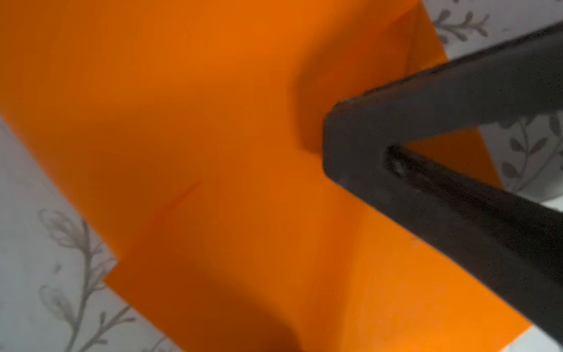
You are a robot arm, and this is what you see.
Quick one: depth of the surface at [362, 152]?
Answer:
About 7.4 centimetres from the camera.
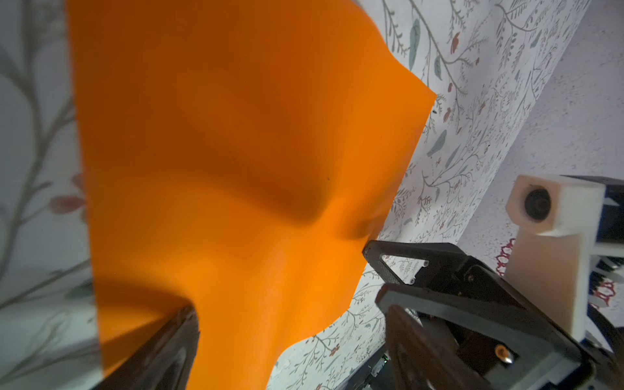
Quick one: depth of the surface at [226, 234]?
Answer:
About 9.0 centimetres from the camera.
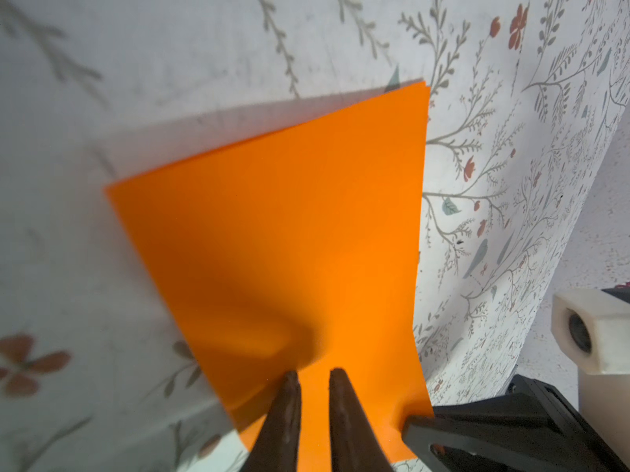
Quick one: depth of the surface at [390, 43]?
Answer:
About 7.6 centimetres from the camera.
